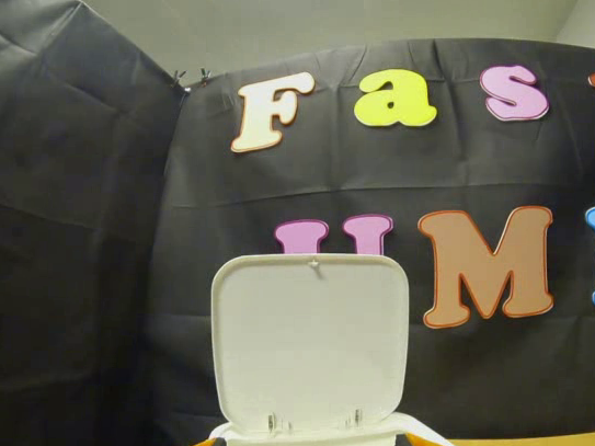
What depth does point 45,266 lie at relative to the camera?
0.570m

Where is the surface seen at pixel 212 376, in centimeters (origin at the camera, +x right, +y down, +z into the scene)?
(-24.7, 47.9, 86.1)

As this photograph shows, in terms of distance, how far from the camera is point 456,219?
2.471ft

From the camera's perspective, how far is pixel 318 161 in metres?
0.934

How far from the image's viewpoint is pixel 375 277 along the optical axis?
311mm

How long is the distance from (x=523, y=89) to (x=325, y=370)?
0.946 meters

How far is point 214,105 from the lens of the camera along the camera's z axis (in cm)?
113.0

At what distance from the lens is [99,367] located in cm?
66.9

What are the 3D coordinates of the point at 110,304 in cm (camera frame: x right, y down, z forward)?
(-47.4, 21.2, 75.9)

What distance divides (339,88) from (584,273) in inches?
34.80

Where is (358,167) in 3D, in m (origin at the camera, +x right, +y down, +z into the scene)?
(0.157, -0.168, 0.886)

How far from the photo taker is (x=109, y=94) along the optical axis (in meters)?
0.772

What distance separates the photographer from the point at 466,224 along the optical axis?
0.742 m

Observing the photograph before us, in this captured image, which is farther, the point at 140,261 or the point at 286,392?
the point at 140,261

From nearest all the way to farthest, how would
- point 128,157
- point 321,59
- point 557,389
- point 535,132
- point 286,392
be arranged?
point 286,392 < point 557,389 < point 535,132 < point 128,157 < point 321,59

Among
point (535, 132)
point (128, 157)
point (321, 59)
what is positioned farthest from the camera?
point (321, 59)

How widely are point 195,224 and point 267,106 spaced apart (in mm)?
473

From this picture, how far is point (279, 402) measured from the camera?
0.901 ft

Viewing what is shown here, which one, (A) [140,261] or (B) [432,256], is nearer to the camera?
(B) [432,256]

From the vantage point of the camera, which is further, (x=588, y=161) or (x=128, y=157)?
(x=128, y=157)

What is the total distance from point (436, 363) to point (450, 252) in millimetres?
299

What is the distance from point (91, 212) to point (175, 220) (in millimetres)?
309

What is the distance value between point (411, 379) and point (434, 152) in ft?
2.113
